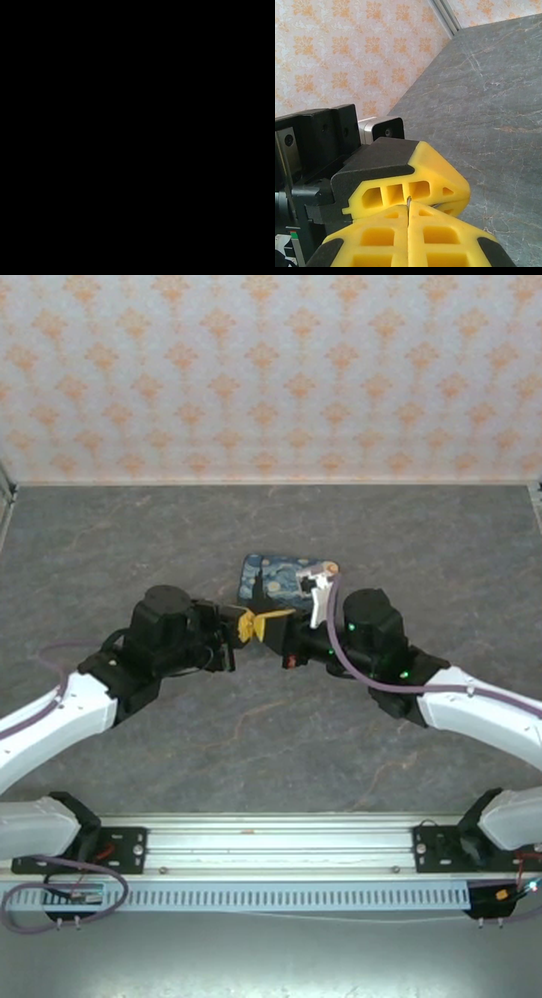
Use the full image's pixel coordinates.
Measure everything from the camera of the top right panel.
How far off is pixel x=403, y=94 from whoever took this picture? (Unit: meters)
Approximately 0.736 meters
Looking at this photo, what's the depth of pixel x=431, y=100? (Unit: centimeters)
Approximately 55.5 centimeters
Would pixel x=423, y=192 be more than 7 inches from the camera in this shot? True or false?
False
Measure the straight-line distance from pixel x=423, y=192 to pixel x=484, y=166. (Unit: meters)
Approximately 0.255 meters
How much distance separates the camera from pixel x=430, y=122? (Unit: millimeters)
Approximately 499 millimeters
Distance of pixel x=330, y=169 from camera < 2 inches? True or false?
False
